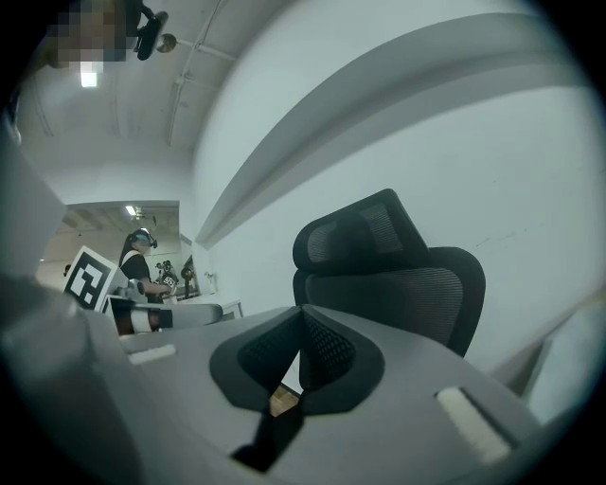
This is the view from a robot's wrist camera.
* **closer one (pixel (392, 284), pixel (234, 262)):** pixel (392, 284)
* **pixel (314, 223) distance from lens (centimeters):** 45.1
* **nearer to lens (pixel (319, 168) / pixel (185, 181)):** pixel (319, 168)
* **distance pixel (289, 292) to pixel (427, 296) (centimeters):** 55.5
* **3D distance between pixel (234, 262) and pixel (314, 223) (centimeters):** 89.2
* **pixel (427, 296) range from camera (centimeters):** 22.9
